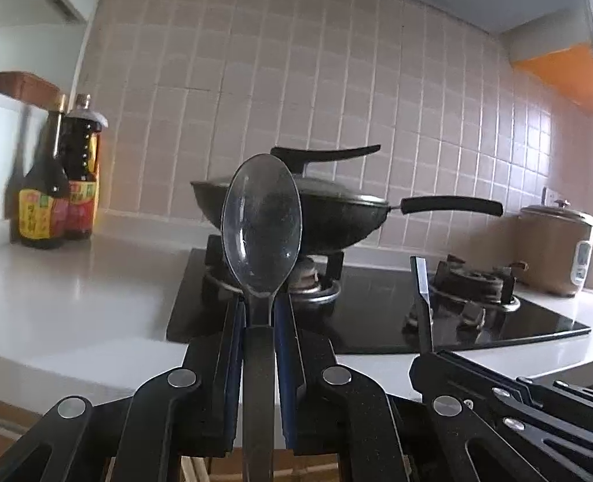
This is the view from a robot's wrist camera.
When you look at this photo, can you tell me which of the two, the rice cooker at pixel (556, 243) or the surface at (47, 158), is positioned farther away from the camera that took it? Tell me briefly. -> I'd go with the rice cooker at pixel (556, 243).
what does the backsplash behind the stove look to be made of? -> ceramic tiles
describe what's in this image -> A gripper holds a spoon upright in a kitchen, with a lidded wok on a gas stove, two sauce bottles on the left and a rice cooker on the right.
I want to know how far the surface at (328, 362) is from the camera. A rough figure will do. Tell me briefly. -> 9 centimetres or so.
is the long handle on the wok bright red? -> no, it's black
